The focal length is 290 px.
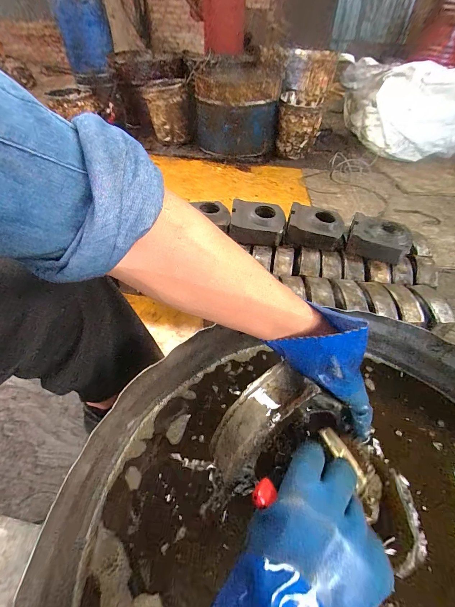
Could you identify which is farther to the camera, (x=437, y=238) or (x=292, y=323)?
(x=437, y=238)

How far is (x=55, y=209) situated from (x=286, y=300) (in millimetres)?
212

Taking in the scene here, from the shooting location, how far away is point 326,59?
210.4 centimetres

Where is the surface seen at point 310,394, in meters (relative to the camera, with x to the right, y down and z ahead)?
(0.090, 0.098, 0.311)

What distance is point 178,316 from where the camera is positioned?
1.024 meters

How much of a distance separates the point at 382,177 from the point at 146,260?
2292 millimetres

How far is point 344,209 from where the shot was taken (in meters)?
1.744

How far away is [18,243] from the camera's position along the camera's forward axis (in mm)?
198

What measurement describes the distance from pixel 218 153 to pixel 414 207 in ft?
4.660

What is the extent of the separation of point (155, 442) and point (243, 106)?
85.39 inches

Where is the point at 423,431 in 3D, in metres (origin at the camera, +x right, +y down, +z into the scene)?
(0.286, 0.187, 0.421)

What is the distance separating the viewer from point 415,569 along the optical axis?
12.38 inches

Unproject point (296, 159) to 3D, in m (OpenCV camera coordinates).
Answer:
(0.531, -1.114, 2.225)

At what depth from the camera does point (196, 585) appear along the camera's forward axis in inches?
11.76

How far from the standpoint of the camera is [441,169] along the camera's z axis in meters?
2.087

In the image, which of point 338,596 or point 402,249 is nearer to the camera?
point 338,596

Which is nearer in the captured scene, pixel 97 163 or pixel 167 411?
pixel 97 163

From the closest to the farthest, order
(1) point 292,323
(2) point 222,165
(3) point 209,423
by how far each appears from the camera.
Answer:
(1) point 292,323
(3) point 209,423
(2) point 222,165

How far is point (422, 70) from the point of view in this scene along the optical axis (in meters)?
1.932

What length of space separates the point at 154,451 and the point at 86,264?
0.959ft

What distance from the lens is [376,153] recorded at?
2.330 meters

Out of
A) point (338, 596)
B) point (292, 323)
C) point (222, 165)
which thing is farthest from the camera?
point (222, 165)

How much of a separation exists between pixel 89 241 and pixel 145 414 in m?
0.302
